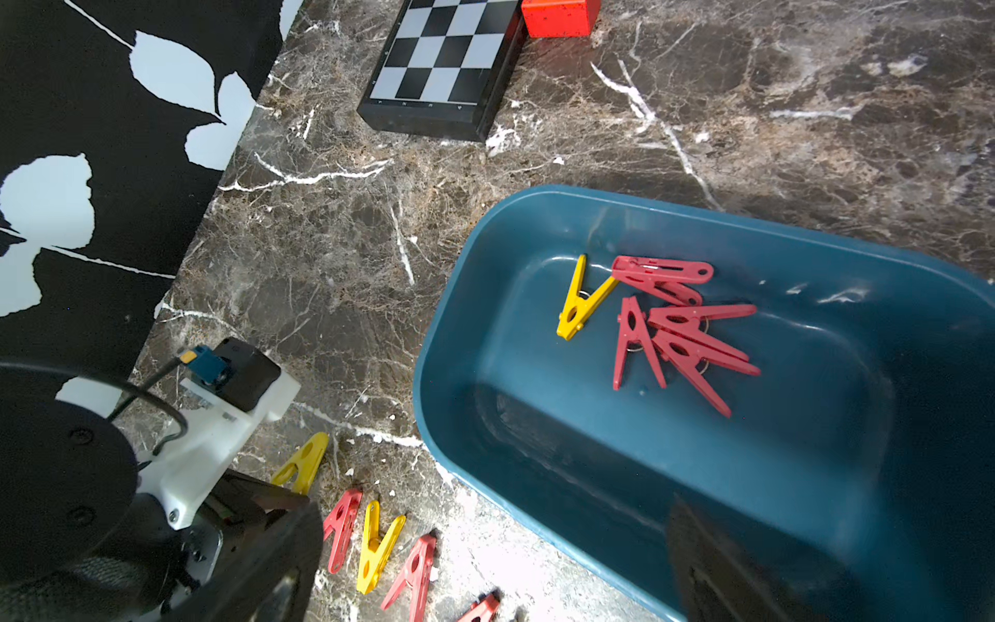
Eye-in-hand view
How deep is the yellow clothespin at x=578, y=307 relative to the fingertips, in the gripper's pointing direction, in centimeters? The yellow clothespin at x=578, y=307 is 15.3 cm ahead.
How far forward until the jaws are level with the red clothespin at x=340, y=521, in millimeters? Around 113 mm forward.
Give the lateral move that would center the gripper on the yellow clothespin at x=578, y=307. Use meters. Looks like 0.057 m right.
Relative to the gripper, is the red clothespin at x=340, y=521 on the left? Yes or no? yes
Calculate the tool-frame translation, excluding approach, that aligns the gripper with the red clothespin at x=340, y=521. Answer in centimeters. Move the gripper 11.9 cm left and 16.2 cm down.
